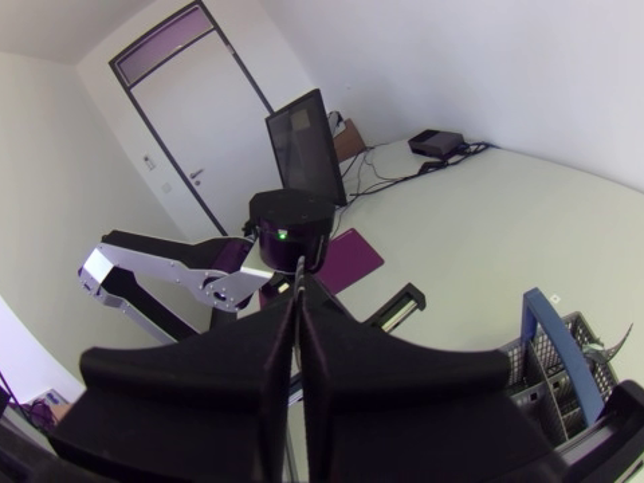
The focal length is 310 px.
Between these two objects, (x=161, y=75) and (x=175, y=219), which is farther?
(x=175, y=219)

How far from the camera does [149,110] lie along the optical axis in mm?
2296

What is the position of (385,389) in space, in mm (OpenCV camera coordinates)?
(10, 22, 40)

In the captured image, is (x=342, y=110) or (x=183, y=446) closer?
(x=183, y=446)

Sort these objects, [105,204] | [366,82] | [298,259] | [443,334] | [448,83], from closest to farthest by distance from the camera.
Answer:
1. [298,259]
2. [443,334]
3. [448,83]
4. [366,82]
5. [105,204]

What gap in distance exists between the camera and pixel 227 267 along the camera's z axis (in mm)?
292

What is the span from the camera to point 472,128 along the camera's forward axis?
945 millimetres

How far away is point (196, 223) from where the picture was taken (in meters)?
2.784

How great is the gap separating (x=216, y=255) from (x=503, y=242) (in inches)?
22.08

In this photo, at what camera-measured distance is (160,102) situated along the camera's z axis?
7.529 feet

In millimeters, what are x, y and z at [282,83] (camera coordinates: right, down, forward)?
(-339, -1414, 2463)

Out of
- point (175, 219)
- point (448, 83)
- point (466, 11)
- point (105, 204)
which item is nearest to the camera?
point (466, 11)

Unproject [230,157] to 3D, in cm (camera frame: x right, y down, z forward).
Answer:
(-83.6, -76.6, 262.7)

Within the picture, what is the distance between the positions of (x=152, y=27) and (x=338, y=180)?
2.630m

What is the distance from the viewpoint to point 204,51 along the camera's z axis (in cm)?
220.5

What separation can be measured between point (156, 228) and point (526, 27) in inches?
105.42

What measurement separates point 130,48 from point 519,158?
3126mm

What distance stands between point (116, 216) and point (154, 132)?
1018 millimetres

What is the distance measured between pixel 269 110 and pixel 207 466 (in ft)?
9.251

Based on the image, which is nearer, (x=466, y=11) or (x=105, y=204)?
(x=466, y=11)

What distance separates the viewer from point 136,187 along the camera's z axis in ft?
7.529

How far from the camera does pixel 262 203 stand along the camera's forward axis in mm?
251

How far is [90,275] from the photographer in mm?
343
